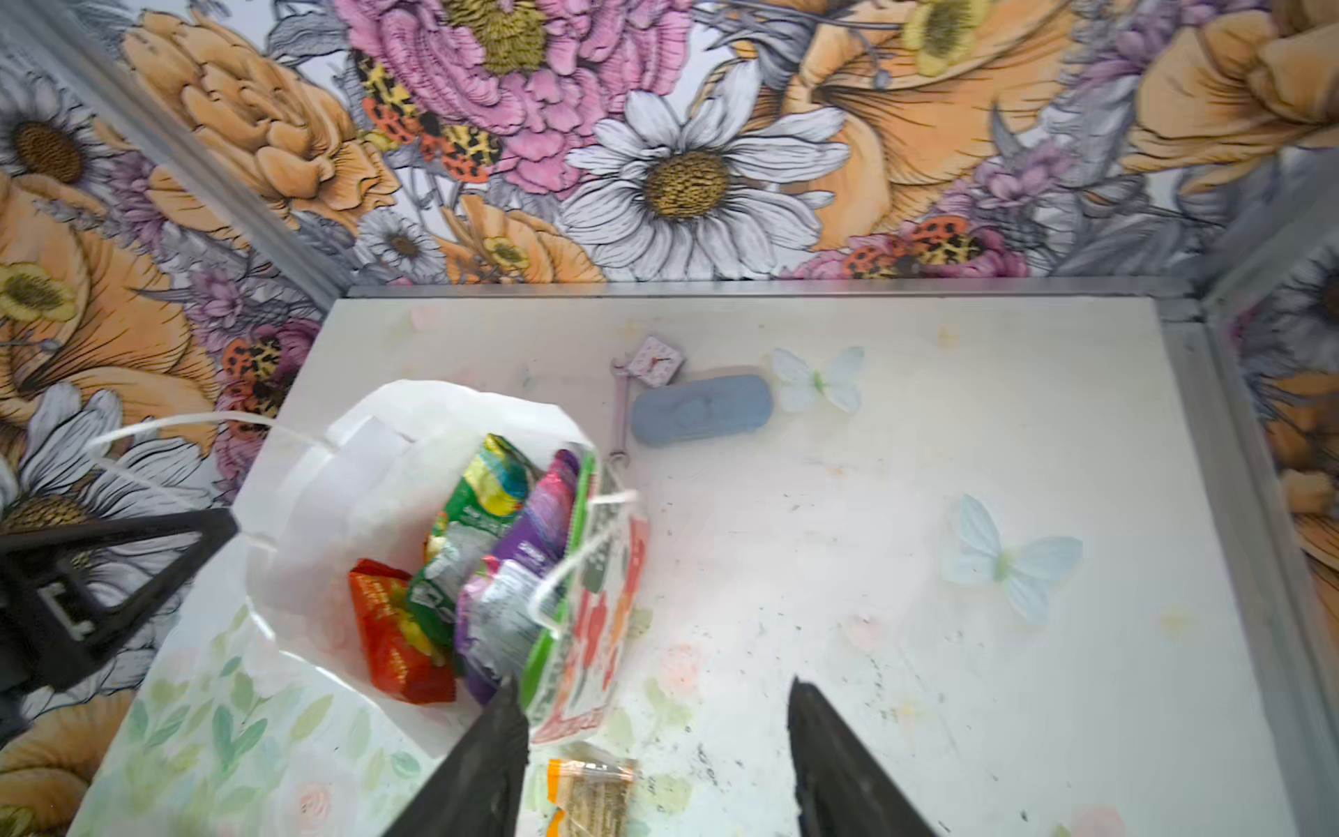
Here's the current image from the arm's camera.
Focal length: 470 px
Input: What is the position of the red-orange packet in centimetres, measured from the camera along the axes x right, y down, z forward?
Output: (-15.6, 13.4, 30.1)
